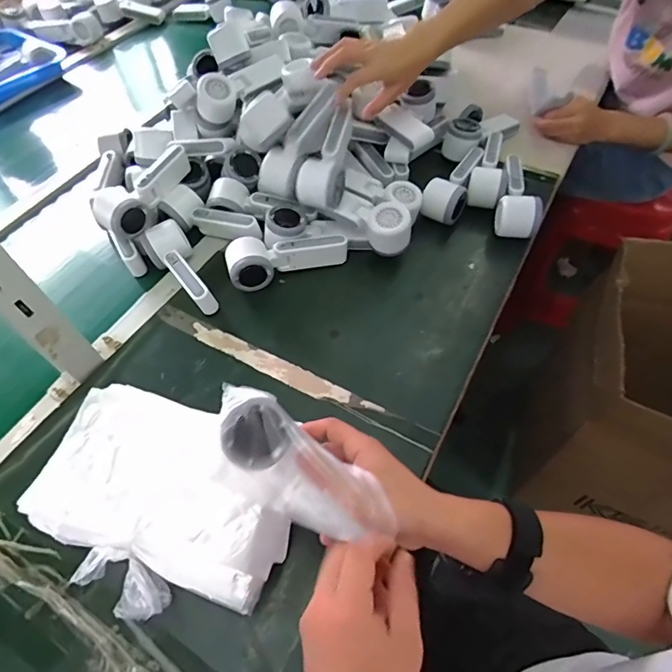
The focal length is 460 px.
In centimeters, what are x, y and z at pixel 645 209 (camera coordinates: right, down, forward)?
(70.0, -28.6, 103.2)

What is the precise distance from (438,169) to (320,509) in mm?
659

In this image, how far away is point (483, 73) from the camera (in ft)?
3.215

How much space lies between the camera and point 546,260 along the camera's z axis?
1.185 m

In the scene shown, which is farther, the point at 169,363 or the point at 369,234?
the point at 369,234

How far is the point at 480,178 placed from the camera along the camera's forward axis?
69.7cm

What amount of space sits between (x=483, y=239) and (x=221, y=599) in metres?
0.590

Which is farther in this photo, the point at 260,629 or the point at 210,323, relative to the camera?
the point at 210,323

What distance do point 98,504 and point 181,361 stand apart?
0.200 m

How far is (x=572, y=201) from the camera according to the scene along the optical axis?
107.9 cm

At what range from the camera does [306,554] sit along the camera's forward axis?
1.475 ft

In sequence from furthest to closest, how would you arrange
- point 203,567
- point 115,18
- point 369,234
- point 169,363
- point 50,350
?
point 115,18, point 369,234, point 169,363, point 50,350, point 203,567

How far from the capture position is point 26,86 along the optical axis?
1.008m

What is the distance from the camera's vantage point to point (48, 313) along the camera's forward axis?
477 millimetres

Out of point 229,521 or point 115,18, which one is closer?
point 229,521

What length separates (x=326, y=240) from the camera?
637mm

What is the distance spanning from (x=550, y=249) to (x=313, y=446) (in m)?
1.027

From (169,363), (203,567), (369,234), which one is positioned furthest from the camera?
(369,234)

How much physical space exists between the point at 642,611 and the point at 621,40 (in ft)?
2.852

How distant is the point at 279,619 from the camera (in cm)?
42.3

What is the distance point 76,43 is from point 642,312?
147.4cm

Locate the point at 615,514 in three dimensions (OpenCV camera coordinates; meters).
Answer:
(0.586, 0.374, 0.959)

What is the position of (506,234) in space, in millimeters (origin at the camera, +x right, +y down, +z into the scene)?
(255, -152, 684)
